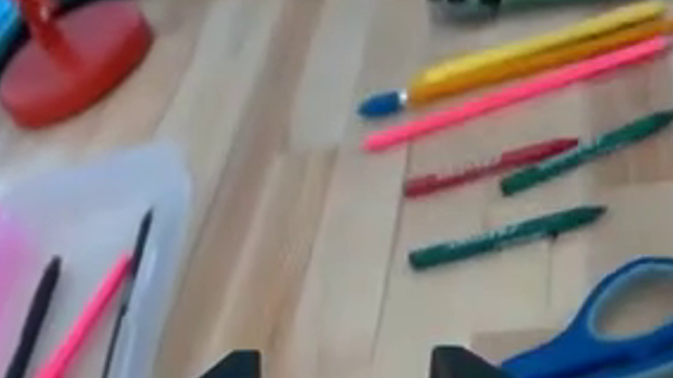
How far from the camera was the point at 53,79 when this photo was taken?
0.639 m

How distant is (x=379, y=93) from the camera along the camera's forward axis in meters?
0.482

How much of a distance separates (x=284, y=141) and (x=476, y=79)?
12.2 cm

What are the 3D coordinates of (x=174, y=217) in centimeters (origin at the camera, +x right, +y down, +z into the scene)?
(-9.4, 1.7, 43.9)

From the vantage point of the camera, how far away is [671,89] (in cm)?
38.9

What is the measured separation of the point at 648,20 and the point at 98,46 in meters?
0.428

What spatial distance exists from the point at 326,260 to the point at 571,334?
0.136 metres

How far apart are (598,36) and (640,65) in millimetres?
35

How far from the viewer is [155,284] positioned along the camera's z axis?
0.393m

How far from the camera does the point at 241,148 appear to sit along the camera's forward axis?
0.497m

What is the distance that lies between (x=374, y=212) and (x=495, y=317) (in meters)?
0.100

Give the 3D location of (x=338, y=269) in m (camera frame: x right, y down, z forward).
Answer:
(0.000, 0.041, 0.384)

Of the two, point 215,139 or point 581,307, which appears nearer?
point 581,307

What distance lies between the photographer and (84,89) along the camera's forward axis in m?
0.622

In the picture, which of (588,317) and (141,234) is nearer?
(588,317)

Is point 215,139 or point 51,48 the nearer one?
point 215,139

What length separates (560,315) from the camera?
1.042 ft

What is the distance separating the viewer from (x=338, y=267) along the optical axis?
38.6 cm

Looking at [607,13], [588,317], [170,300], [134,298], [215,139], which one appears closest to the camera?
[588,317]

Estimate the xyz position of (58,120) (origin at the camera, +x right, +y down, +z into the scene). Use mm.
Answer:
(-233, -57, 633)

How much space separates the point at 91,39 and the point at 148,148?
244mm

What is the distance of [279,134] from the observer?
491 mm

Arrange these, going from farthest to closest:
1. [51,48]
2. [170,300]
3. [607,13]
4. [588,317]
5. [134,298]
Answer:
[51,48] → [607,13] → [170,300] → [134,298] → [588,317]
